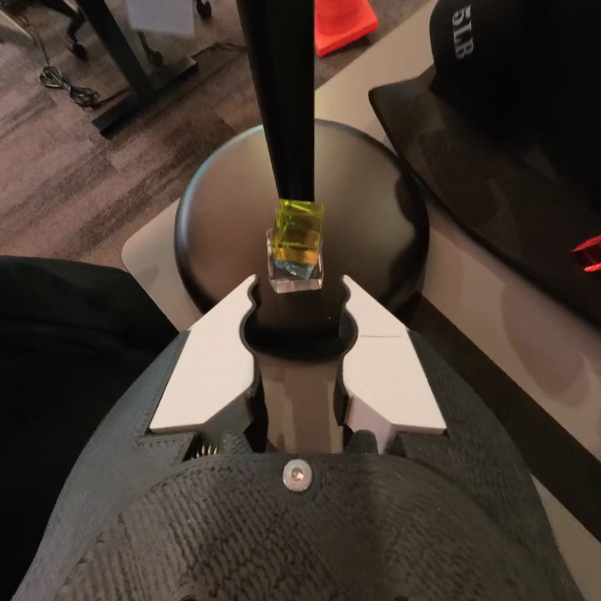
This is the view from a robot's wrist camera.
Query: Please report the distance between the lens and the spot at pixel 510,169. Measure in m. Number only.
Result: 0.261
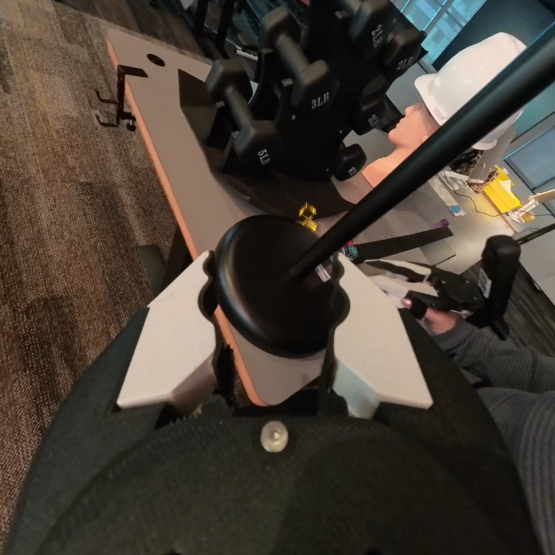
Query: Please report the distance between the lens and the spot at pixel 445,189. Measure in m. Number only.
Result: 1.312
